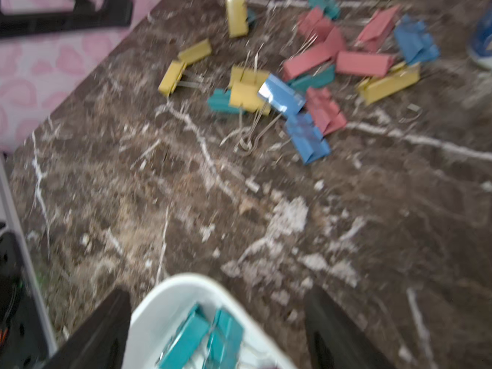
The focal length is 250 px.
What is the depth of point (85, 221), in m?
0.344
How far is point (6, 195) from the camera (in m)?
0.435
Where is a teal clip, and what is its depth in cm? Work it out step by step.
Pixel: (316, 81)
Edges: (293, 89), (334, 73)
Size in the image = sqrt((334 - 293)^2 + (89 - 73)^2) = 44 px
True size ≈ 5.0 cm
Depth = focal length * true size / size in the image = 250 * 5.0 / 44 = 28.4 cm
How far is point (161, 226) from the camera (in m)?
0.297
